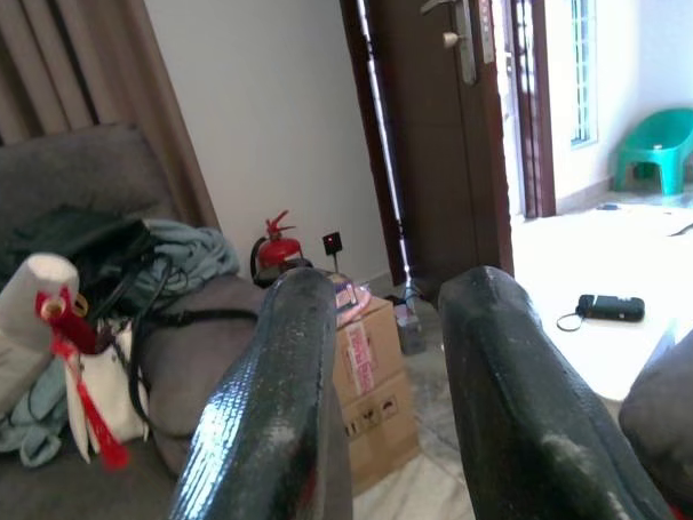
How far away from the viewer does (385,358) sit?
43.22 inches

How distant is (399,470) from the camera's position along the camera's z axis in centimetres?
116.5

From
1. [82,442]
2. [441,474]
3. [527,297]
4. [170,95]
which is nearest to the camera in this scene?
[527,297]

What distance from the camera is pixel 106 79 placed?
1318mm

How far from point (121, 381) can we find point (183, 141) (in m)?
0.90

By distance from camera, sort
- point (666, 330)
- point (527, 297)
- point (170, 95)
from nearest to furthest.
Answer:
point (527, 297) → point (666, 330) → point (170, 95)

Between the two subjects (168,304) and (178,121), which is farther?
(178,121)

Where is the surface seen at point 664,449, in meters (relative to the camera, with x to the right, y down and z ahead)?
(0.297, 0.177, 0.422)

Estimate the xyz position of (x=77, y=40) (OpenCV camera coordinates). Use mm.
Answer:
(-727, -593, 1251)

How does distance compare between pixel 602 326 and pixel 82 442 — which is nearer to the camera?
pixel 82 442

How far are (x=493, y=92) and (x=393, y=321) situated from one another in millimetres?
578

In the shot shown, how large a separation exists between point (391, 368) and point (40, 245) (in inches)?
30.36

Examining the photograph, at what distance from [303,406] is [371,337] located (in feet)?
3.34

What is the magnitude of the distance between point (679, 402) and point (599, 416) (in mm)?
475

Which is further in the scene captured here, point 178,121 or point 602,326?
point 178,121

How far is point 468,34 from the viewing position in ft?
3.35

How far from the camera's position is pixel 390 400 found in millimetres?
1122

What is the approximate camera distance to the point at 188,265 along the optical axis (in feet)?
3.30

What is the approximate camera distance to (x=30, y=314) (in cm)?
73.4

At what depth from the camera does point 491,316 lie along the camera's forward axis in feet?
0.25

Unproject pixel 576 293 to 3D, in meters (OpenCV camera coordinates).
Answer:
(0.541, 0.078, 1.071)

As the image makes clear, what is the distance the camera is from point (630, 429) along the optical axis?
1.480ft

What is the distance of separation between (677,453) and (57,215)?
102.0 centimetres
